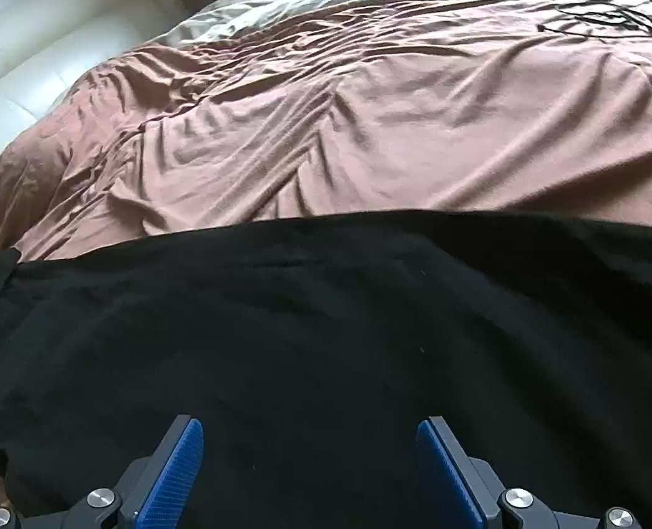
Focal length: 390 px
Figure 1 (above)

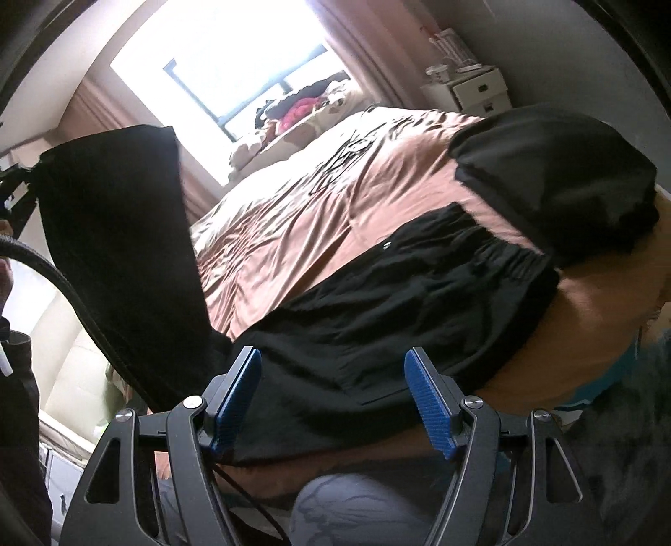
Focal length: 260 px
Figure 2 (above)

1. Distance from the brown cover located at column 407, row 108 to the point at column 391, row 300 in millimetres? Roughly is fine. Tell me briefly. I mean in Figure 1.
roughly 271mm
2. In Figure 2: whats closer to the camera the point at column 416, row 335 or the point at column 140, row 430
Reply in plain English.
The point at column 140, row 430, by the look of it.
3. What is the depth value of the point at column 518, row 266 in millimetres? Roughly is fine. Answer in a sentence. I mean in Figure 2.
It's roughly 211mm from the lens.
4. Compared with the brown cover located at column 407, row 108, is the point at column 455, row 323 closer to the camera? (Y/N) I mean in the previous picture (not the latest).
Y
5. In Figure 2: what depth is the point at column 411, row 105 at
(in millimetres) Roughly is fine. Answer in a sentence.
It's 1252mm away.
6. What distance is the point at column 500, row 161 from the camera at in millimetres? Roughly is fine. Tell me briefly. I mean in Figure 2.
Depth: 246mm.
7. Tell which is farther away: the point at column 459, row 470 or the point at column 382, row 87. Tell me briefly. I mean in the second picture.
the point at column 382, row 87
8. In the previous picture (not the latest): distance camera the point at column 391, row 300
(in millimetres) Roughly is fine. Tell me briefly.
Depth: 207mm.
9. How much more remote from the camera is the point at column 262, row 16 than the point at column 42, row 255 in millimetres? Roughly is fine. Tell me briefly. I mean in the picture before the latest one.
Just about 424mm.
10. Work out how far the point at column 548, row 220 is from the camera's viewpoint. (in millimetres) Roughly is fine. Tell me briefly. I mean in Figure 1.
193mm, roughly.
